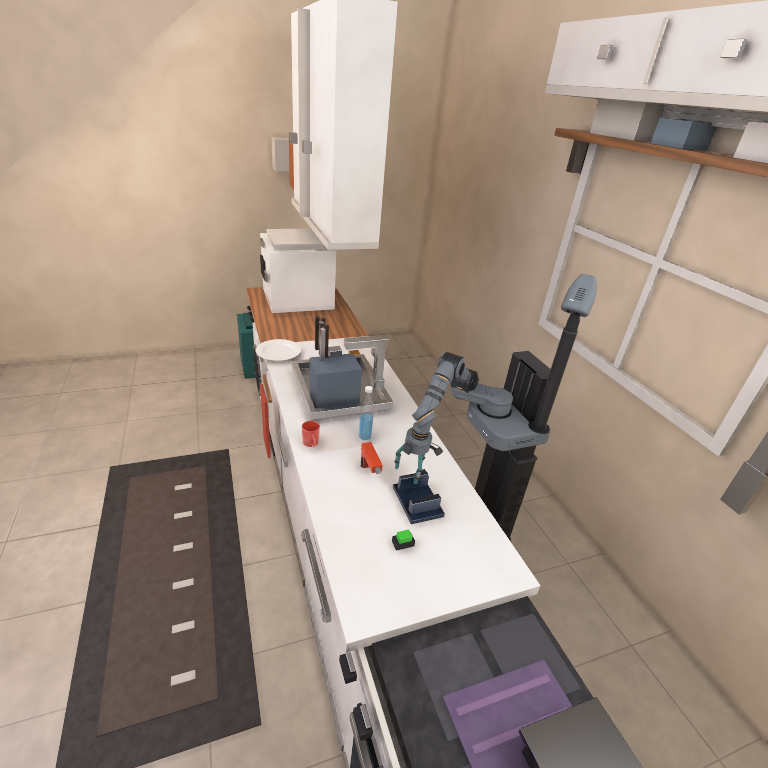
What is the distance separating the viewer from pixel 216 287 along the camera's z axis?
14.058ft

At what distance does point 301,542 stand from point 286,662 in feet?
1.760

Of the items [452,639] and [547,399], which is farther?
[547,399]

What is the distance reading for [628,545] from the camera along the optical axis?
105.16 inches

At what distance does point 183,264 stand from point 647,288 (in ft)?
11.635

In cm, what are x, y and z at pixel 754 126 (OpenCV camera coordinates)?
(132.8, -92.3, 169.6)

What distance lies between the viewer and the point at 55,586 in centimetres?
239.7

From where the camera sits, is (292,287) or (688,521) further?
(292,287)

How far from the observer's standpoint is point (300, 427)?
220.9 cm

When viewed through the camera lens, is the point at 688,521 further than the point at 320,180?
No

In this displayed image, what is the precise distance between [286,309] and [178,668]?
2.130 meters

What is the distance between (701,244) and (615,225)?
509mm

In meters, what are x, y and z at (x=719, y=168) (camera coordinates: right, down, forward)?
(1.404, -0.902, 1.979)

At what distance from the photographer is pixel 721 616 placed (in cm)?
219.3

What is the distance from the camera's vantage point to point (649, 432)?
2.454 meters

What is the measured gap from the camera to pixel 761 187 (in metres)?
1.839

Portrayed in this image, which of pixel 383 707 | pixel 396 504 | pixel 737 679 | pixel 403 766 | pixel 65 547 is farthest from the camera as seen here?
pixel 65 547

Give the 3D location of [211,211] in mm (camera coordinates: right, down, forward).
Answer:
(-1436, -1436, 3939)

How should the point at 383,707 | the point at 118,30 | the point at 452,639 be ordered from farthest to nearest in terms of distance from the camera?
the point at 118,30 > the point at 452,639 > the point at 383,707

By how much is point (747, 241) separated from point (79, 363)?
185.53 inches

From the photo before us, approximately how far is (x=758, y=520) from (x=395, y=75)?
3.903 metres

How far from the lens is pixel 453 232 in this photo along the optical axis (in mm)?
4141

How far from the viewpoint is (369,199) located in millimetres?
2559
